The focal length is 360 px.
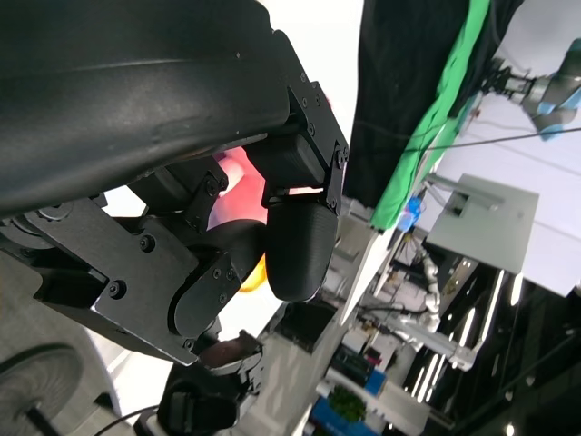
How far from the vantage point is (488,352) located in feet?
14.641

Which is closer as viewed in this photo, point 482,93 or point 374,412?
point 482,93

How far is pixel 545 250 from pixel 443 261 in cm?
58.2

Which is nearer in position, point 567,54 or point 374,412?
point 567,54

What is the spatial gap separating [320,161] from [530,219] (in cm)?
157.7

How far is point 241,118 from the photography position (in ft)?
0.258

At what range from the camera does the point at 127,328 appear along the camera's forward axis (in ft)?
0.255

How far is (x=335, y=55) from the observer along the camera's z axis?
20.18 inches

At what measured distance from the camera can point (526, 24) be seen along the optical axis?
1.600 meters

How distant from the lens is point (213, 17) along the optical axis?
74mm

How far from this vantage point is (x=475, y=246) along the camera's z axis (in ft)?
4.525

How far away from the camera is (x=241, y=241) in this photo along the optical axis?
11.7cm

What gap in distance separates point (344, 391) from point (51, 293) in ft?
16.647

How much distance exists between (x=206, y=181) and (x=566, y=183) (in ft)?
7.354

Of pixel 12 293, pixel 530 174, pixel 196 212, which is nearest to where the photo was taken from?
pixel 196 212

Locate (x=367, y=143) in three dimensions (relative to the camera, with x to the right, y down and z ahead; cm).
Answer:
(20.0, -20.7, 100.6)

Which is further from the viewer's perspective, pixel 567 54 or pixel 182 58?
pixel 567 54

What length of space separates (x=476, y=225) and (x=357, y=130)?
75.6 centimetres

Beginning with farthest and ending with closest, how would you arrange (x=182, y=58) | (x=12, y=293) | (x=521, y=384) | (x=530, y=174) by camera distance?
1. (x=521, y=384)
2. (x=530, y=174)
3. (x=12, y=293)
4. (x=182, y=58)

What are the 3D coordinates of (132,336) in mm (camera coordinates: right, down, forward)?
(-37, 27, 81)

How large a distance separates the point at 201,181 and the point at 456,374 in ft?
17.989

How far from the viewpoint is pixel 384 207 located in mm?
1101

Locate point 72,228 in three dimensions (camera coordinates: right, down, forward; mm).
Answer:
(-42, 2, 68)
